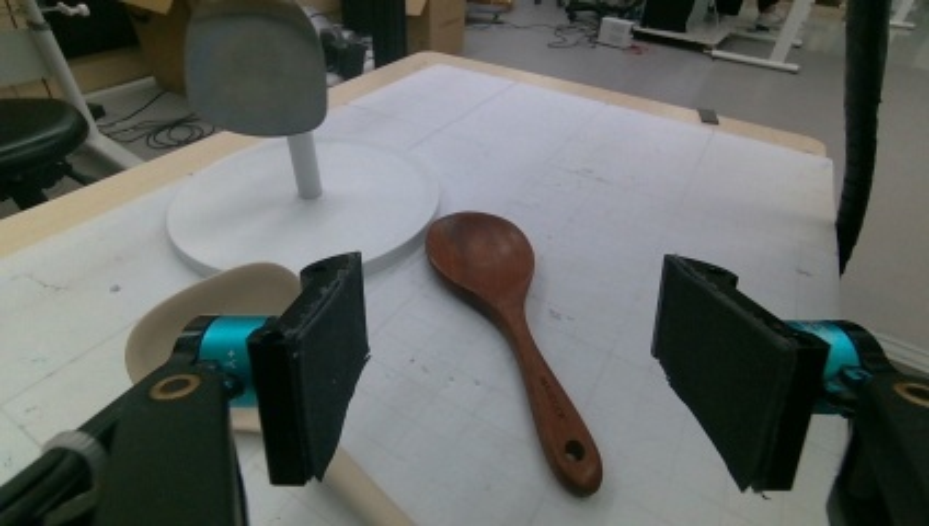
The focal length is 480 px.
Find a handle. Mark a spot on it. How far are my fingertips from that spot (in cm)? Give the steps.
Where the fingertips would meet: at (505, 294), depth ≈ 11.4 cm
Handle: at (568, 446), depth ≈ 22.4 cm
Forward = object depth − fingertip depth = 22.4 − 11.4 = 11.0 cm
Right of the fingertips ≈ 3.9 cm
Down from the fingertips ≈ 7.9 cm
Distance = √(forward² + right² + down²) = √(11.0² + 3.9² + 7.9²) = 14.1 cm
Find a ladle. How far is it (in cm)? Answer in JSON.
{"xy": [478, 248], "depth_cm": 33.8}
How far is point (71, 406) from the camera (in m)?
0.24
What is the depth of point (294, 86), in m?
0.27
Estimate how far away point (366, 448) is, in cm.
22.9
